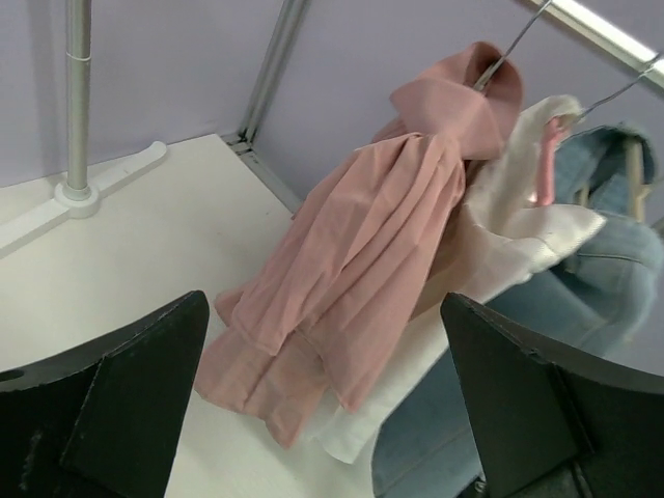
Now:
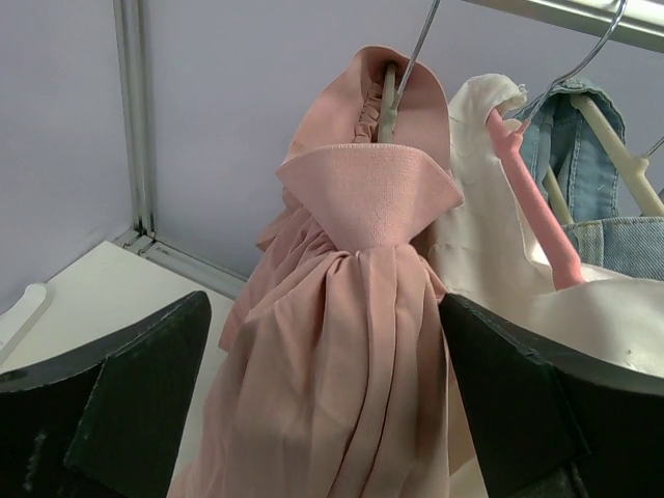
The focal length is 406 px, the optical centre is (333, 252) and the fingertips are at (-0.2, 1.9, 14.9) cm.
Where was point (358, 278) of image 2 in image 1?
[423, 145]
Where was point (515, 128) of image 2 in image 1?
[560, 129]
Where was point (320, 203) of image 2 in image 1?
[415, 110]
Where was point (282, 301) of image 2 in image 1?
[380, 143]
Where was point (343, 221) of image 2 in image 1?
[425, 120]
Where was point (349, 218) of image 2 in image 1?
[429, 118]
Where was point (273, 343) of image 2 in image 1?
[366, 161]
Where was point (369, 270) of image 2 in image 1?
[431, 142]
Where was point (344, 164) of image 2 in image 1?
[440, 91]
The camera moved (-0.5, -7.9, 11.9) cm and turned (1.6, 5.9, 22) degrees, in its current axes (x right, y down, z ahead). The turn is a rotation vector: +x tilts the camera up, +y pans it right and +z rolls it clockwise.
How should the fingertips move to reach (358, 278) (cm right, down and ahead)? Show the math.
Match in image 1: (423, 145)
Lens distortion: small
With the camera's turn undone = (423, 145) rotated by (-1.6, -5.9, -22) degrees = (337, 140)
Disparity in y = 140 - 278 = -138 px
Pixels from centre = 140 - 252 = -112 px
Depth = (focal length · move down - pixels from centre · move ahead) / disparity = (406 · (-7.9) - (-112) · 11.9) / (-138) = (-3207.4 - (-1332.8)) / (-138) = -1874.6 / (-138) = 13.6 cm
Right of the camera = (x - centre x) · depth / focal length = (358 - 333) · 13.6 / 406 = 0.8 cm
Down from the camera = (y - centre y) · depth / focal length = (278 - 252) · 13.6 / 406 = 0.9 cm
Offset = (right, down, depth) - fingertips = (0.8, 0.9, 13.6) - (-0.2, 1.9, 14.9) = (1.0, -1.0, -1.3) cm
Is that point where the fingertips would close? maybe
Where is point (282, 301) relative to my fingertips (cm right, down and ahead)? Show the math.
Match in image 1: (380, 143)
Lens distortion: small
With the camera's turn undone = (380, 143) rotated by (-1.6, -5.9, -22) degrees = (297, 153)
Disparity in y = 153 - 301 = -148 px
Pixels from centre = 153 - 252 = -99 px
Depth = (focal length · move down - pixels from centre · move ahead) / disparity = (406 · (-7.9) - (-99) · 11.9) / (-148) = (-3207.4 - (-1178.1)) / (-148) = -2029.3 / (-148) = 13.7 cm
Right of the camera = (x - centre x) · depth / focal length = (282 - 333) · 13.7 / 406 = -1.7 cm
Down from the camera = (y - centre y) · depth / focal length = (301 - 252) · 13.7 / 406 = 1.7 cm
Offset = (right, down, depth) - fingertips = (-1.7, 1.7, 13.7) - (-0.2, 1.9, 14.9) = (-1.5, -0.2, -1.2) cm
Is that point where the fingertips would close? maybe
